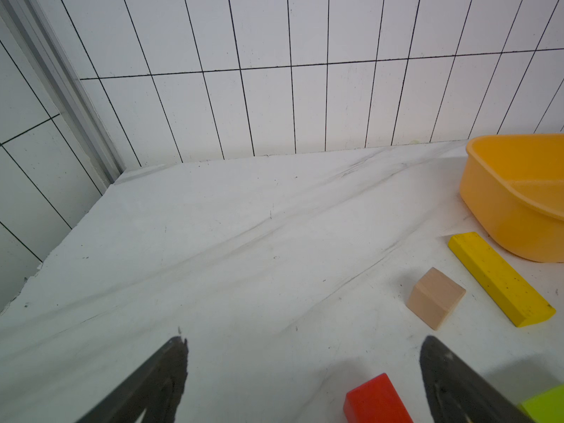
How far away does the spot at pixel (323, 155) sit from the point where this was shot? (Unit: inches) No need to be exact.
16 in
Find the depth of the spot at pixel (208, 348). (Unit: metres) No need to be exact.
0.20 m
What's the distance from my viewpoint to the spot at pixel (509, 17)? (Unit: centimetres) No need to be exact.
33 cm
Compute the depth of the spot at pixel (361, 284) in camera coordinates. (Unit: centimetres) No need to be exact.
22 cm
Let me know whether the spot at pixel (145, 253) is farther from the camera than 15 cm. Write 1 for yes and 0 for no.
1
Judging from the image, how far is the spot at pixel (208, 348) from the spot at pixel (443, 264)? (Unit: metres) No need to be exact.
0.23 m
